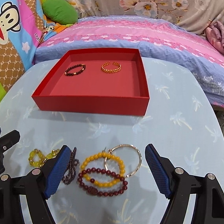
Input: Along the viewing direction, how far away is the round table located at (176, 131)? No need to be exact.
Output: Roughly 214 mm.
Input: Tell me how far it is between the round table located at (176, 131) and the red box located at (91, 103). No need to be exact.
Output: Roughly 172 mm.
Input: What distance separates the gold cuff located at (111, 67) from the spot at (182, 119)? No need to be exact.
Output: Roughly 251 mm.
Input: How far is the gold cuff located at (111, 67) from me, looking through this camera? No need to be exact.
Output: Roughly 359 mm.
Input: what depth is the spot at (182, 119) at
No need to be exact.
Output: Roughly 231 mm.
